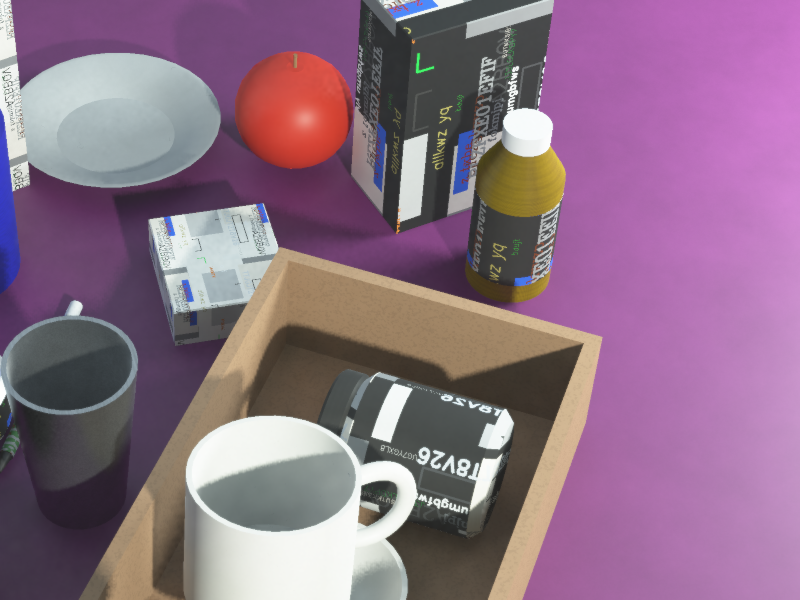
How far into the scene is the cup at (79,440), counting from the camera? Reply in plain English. Estimated at 99.1 centimeters.
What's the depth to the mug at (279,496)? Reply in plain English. Estimated at 101.3 centimeters.
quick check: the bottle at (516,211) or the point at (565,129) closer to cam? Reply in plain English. The bottle at (516,211).
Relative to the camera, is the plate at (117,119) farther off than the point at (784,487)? Yes.
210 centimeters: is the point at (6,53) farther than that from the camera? No.
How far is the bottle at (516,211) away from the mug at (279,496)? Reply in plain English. It's about 25.2 centimeters.
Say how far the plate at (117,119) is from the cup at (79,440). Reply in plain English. They're about 37.4 centimeters apart.
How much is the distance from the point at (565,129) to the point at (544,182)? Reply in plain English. Around 19.7 centimeters, point to point.
